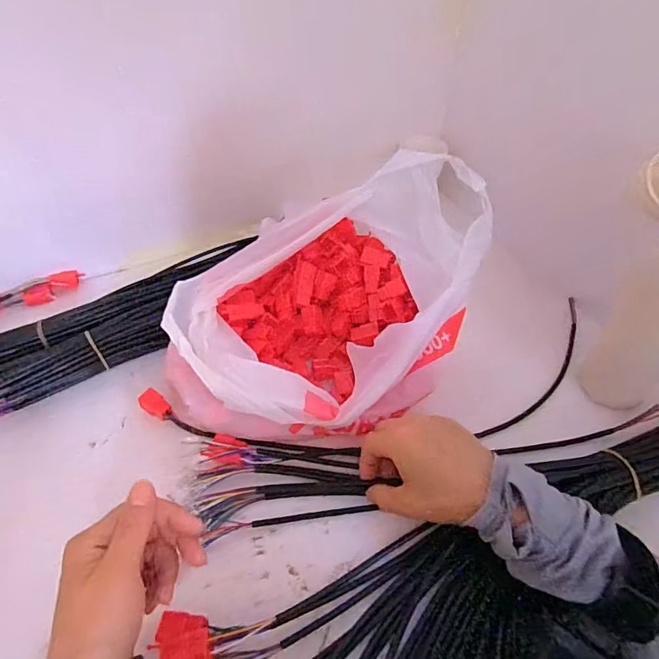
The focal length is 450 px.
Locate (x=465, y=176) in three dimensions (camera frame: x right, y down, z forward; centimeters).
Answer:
(14.1, -15.8, 46.1)

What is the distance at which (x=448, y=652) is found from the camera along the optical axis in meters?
0.302

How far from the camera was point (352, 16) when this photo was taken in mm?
573

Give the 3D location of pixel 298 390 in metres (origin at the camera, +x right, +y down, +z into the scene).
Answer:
(-0.027, 0.053, 0.382)

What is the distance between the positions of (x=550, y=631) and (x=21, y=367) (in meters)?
0.520

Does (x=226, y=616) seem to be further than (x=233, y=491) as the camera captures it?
No

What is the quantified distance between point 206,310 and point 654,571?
1.249ft

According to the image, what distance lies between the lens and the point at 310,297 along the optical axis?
1.594 feet

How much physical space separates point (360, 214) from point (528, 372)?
0.837ft

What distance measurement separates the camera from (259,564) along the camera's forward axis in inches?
13.83

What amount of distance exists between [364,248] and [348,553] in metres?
0.305

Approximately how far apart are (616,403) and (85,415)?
524 mm

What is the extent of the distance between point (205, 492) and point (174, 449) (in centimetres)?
6.8

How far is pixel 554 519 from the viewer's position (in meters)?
0.289

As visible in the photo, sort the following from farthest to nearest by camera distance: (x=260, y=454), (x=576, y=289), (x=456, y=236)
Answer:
1. (x=576, y=289)
2. (x=456, y=236)
3. (x=260, y=454)

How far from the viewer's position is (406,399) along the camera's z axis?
16.22 inches

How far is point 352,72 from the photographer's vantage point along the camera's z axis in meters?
0.593

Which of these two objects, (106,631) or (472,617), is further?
(472,617)

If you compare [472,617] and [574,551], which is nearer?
[574,551]

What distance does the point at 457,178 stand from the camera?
461 millimetres

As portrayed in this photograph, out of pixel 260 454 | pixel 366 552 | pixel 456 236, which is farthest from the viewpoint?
pixel 456 236

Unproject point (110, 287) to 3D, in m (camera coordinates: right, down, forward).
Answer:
(-0.296, -0.057, 0.603)

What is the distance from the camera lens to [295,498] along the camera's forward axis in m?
0.387
